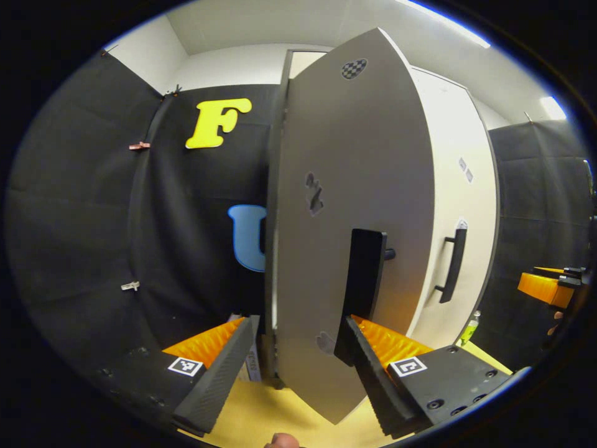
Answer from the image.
### depth from camera for pixel column 252, row 82
A rough figure will do.
80 centimetres

### Camera-to-pixel column 144, row 285 range? A rough figure will do.
68 centimetres

### Pixel column 310, row 293 from pixel column 231, row 238, distance? A rough figure will do.
65 centimetres

### how far away is pixel column 260, row 174 from the camera in this shot
A rough figure will do.
83 centimetres

